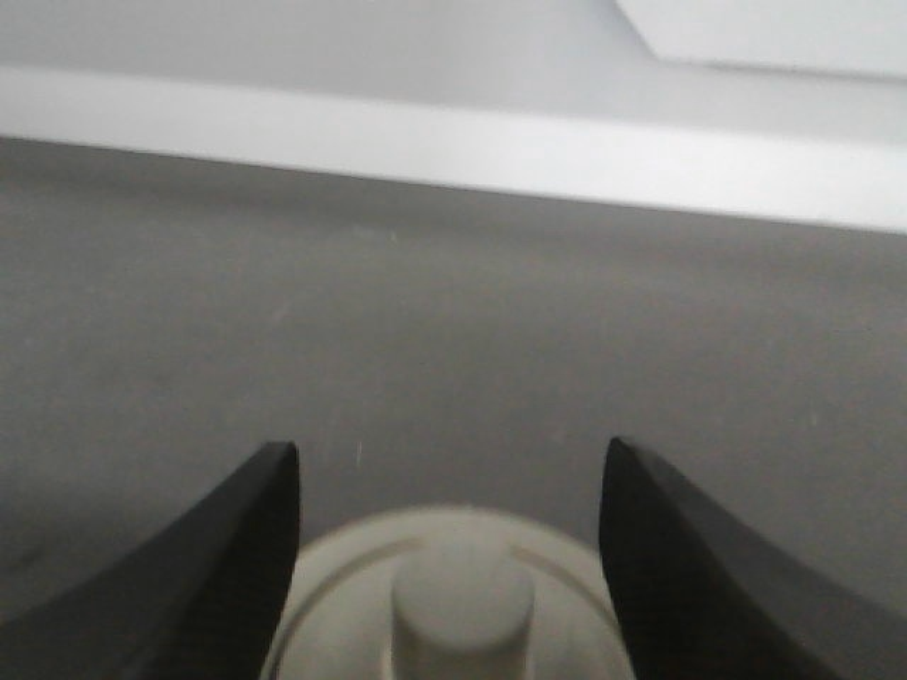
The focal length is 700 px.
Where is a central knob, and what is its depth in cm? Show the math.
Position in the image: (461, 595)
Opposite edges: (393, 609), (532, 609)
Size in pixels = 532 − 393 = 139 px
True size ≈ 2.3 cm
Depth = focal length × true size / size in pixels = 700 × 2.3 / 139 = 11.6 cm
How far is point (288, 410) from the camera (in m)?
0.317
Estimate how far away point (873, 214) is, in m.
0.595
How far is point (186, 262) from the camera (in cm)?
45.5
